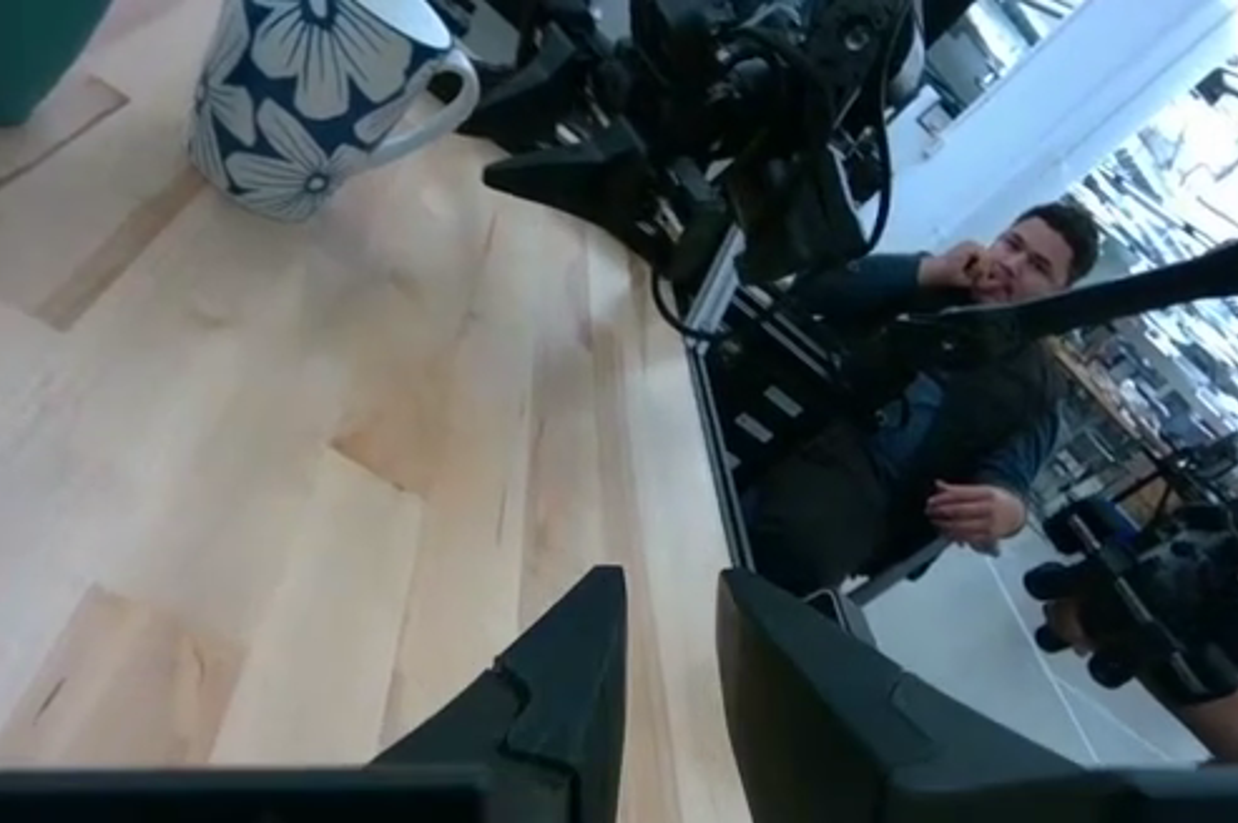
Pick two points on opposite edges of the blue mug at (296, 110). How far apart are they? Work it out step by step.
Real span: about 12.2 cm
Endpoints: (194, 110), (470, 110)
Span in the image = 470 - 194 = 276 px
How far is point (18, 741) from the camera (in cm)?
18.0
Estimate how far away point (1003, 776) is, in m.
0.056
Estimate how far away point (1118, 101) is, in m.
3.372
